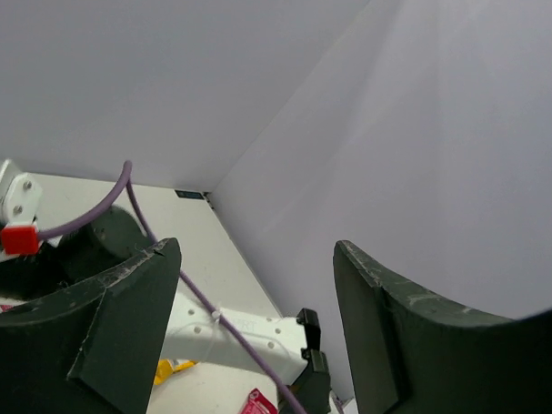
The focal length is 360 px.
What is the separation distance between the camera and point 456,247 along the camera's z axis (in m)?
0.793

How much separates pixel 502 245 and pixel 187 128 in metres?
0.775

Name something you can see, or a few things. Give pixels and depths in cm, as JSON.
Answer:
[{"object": "pink-red snack", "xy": [256, 408], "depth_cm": 70.4}, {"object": "yellow snack", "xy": [170, 372], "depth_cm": 61.3}]

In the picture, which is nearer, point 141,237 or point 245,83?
point 141,237

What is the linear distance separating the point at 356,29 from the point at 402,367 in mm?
1014

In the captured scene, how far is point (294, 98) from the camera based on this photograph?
1044 mm

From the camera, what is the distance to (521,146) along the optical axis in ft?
2.381

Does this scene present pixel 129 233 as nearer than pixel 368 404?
No

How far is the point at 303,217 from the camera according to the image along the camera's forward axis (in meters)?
1.020

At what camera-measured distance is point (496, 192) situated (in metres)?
0.748

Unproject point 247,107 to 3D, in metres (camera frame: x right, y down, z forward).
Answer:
(-0.079, -0.276, 0.991)

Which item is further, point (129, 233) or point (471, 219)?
point (471, 219)

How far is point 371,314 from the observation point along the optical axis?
9.5 cm

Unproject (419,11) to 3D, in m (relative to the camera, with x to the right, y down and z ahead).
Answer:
(0.341, -0.464, 0.846)

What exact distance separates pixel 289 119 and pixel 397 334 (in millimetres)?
1016

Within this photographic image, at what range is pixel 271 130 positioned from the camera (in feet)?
3.571

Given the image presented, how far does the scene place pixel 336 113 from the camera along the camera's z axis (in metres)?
0.965

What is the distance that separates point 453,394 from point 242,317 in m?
0.375
